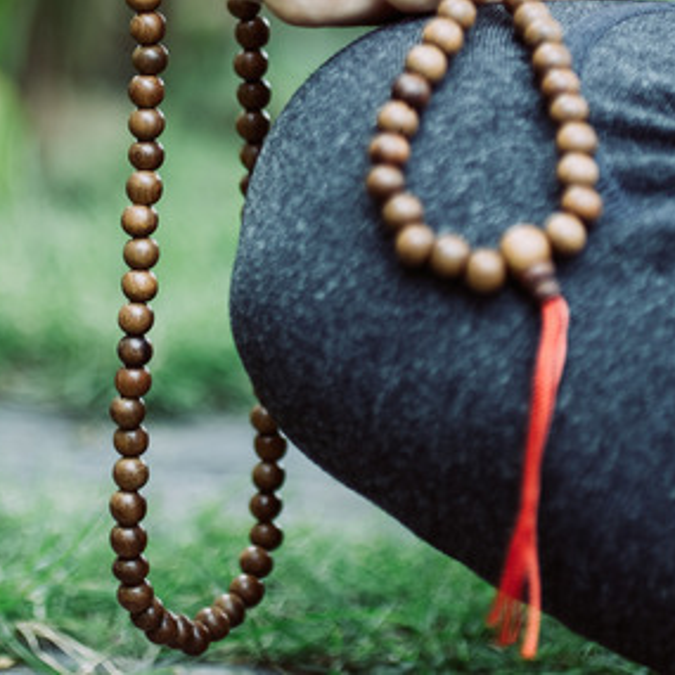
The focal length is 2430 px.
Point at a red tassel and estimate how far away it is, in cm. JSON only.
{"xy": [526, 522], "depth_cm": 50.8}
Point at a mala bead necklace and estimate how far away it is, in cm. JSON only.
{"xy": [382, 188], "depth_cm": 52.8}
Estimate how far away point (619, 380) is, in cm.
51.0
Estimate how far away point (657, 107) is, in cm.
54.2
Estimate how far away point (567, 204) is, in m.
0.52
